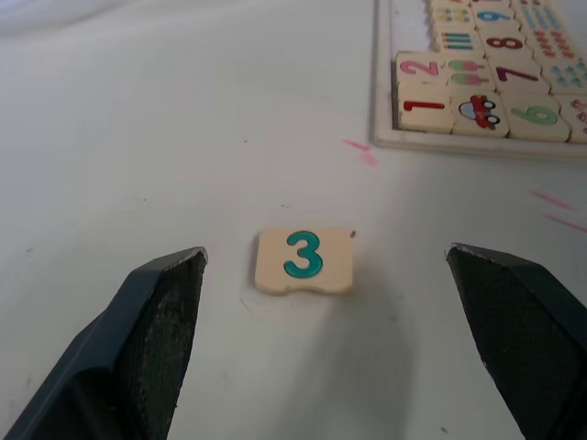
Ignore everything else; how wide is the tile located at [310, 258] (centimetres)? 3.6 centimetres
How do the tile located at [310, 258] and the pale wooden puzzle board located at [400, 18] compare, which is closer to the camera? the tile
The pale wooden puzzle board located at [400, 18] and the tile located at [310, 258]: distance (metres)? 0.212 metres
